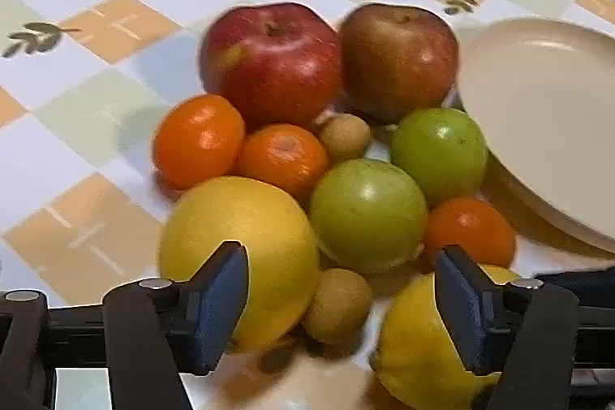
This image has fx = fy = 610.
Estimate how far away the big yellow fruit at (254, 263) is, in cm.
20.7
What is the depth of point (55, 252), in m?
0.226
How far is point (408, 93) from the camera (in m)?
0.300
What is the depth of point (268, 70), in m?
0.266
